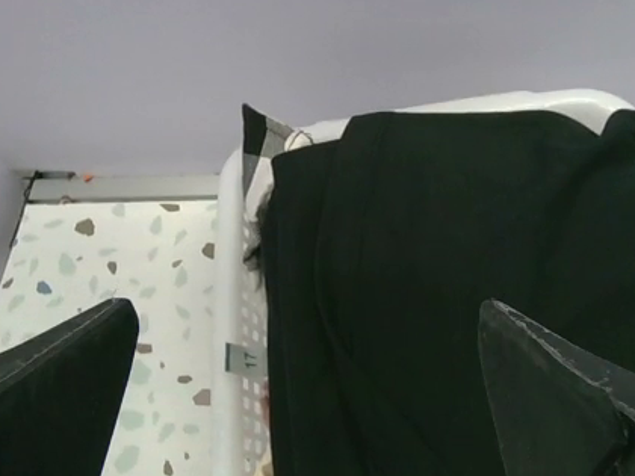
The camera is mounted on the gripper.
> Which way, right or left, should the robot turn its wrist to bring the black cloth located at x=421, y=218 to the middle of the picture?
Right
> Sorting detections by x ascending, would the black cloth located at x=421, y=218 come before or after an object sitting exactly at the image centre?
After
